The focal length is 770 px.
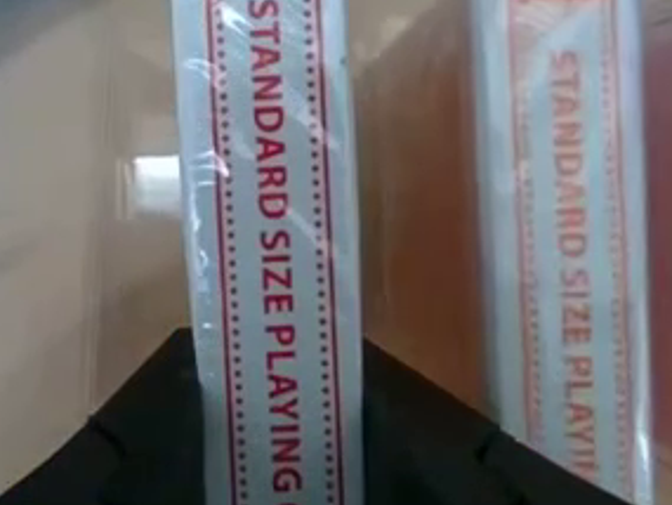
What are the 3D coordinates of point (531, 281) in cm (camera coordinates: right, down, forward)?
(2.3, 0.3, 9.8)

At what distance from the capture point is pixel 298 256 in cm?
8.0

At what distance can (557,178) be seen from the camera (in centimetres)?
9.7

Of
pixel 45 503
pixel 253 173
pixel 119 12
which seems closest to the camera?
pixel 45 503

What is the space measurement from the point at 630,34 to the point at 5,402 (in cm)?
13.8

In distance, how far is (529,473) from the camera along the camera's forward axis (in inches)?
2.78

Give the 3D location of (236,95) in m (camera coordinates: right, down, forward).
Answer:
(-0.010, -0.016, 0.078)

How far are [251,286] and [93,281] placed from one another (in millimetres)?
92

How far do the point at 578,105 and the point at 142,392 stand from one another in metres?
0.061

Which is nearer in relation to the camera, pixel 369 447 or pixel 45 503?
pixel 45 503

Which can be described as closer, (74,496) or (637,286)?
(74,496)

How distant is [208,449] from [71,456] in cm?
1.8

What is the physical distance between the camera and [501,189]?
3.81 inches

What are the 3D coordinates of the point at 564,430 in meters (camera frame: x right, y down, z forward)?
(0.027, 0.021, 0.099)

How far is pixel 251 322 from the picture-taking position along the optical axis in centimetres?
8.0

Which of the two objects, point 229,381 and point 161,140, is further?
point 161,140

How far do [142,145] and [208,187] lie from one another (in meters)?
0.086

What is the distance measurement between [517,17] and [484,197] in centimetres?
2.1

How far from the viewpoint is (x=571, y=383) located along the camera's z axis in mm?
98

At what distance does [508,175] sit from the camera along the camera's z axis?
0.097 m

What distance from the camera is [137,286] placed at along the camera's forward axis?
0.161 metres

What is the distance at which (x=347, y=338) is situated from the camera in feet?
0.268

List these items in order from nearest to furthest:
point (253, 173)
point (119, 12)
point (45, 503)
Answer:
point (45, 503) < point (253, 173) < point (119, 12)
